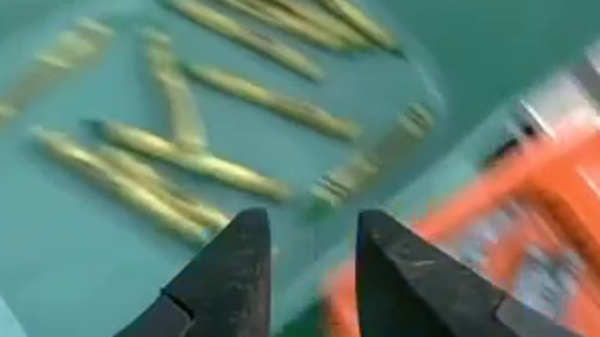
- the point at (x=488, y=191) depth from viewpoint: 25.3 centimeters
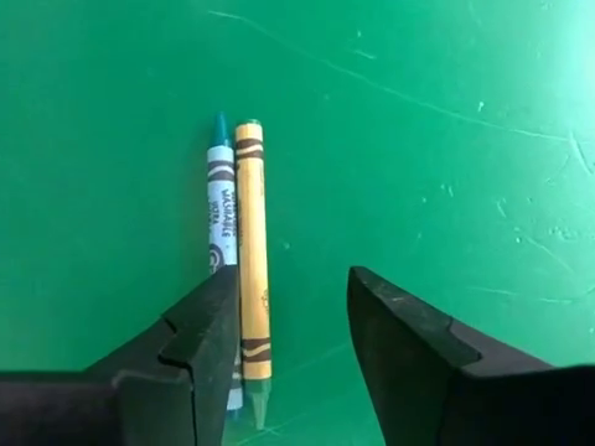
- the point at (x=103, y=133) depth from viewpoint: 12.6 centimeters
